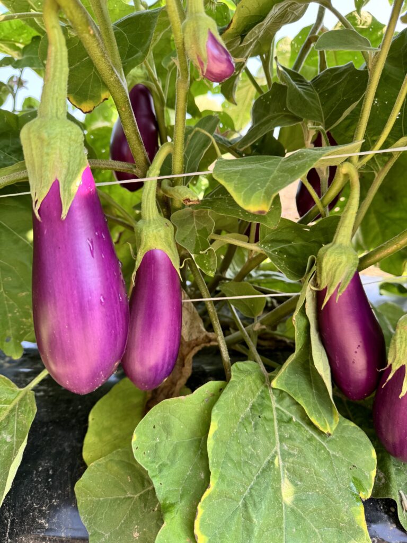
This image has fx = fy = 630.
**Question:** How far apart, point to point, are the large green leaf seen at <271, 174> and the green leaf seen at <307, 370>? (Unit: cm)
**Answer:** roughly 21.5 centimeters

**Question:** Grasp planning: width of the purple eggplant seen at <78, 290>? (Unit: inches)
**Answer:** roughly 2.8 inches

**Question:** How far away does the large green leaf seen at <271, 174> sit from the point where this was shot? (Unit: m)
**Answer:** roughly 0.466 meters

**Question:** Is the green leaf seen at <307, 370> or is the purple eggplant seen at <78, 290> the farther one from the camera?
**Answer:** the green leaf

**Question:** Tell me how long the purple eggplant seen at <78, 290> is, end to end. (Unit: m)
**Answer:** roughly 0.172 meters

